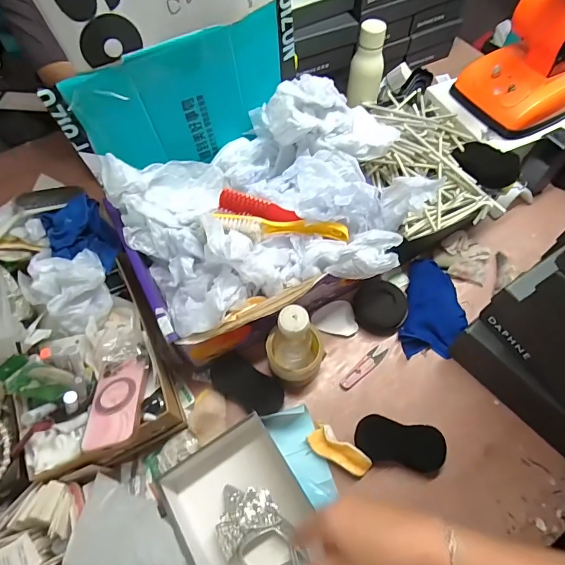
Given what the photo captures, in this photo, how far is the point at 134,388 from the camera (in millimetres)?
536

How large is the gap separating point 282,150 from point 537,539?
690mm

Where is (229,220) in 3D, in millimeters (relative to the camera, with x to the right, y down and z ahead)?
(-81, -95, 594)

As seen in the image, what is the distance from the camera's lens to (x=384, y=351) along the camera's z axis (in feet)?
2.182

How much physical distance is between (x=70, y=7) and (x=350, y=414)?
64.5 centimetres

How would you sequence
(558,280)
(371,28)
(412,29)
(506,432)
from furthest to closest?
(412,29) > (371,28) > (506,432) > (558,280)

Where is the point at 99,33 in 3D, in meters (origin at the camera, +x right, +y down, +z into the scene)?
(-0.215, -0.293, 0.457)

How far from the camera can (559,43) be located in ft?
2.154

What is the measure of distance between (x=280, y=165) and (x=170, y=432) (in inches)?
18.37

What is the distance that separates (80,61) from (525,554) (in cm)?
67.9

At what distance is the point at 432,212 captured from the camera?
69.8 cm

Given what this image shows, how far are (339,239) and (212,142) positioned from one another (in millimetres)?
265

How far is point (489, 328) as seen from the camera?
0.576 metres

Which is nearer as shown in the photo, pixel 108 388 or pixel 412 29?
pixel 108 388

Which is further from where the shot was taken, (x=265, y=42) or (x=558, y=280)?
(x=265, y=42)

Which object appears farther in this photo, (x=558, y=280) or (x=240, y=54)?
(x=240, y=54)

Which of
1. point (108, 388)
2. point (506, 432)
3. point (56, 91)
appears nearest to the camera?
point (56, 91)

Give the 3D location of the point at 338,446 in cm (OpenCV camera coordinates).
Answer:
(8.3, 24.5, 57.9)

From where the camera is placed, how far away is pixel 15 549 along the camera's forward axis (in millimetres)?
479

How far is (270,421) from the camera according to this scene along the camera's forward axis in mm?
590

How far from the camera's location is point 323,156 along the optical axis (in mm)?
628

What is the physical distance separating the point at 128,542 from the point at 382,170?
694mm

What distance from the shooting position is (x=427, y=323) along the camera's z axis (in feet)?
2.212
